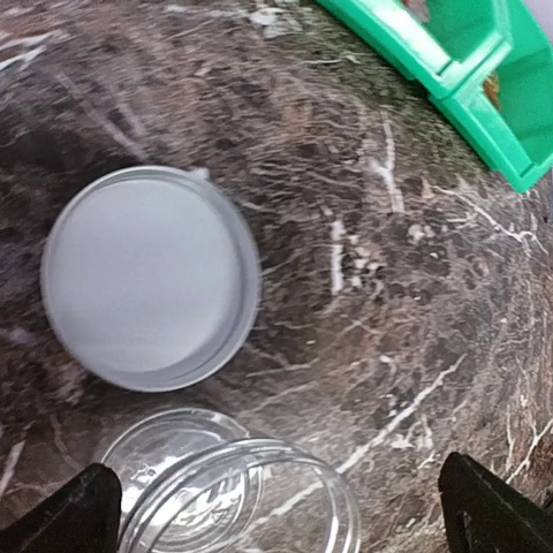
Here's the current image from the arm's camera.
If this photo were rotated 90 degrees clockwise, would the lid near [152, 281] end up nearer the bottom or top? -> top
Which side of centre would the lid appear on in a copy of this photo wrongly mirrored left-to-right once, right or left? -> right
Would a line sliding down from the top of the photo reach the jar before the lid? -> no
